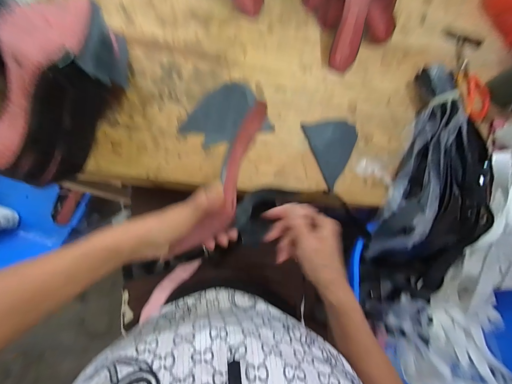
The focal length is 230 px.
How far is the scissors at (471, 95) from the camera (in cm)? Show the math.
Opposite edges: (463, 60), (483, 120)
Real span across the line of sight ≈ 14.1 cm
Apparent span = sqrt((483 - 463)^2 + (120 - 60)^2) = 63 px
Distance from the camera = focal length * real span / apparent span = 230 * 14.1 / 63 = 51.5 cm
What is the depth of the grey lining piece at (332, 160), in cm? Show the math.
Opposite edges: (329, 120), (330, 192)
Real span across the line of sight ≈ 14.1 cm
Apparent span = sqrt((330 - 329)^2 + (192 - 120)^2) = 72 px
Distance from the camera = focal length * real span / apparent span = 230 * 14.1 / 72 = 45.0 cm
